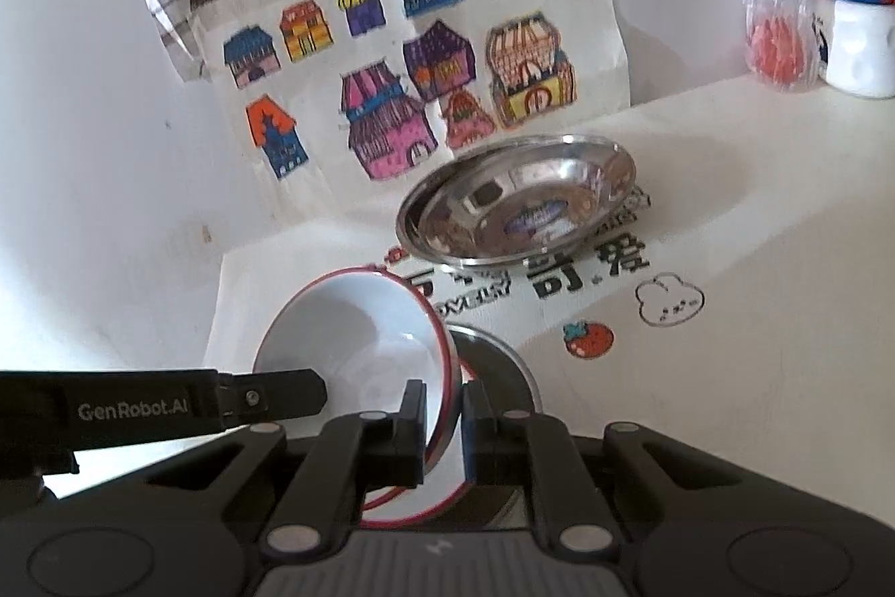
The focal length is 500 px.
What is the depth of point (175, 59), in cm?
37.4
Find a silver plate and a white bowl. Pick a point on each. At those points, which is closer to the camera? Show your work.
Silver plate: at (515, 202), depth: about 37.8 cm
White bowl: at (361, 327), depth: about 17.8 cm
Compare the depths: 17.8 < 37.8
Answer: white bowl
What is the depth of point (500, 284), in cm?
32.9
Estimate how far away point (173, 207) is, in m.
0.459
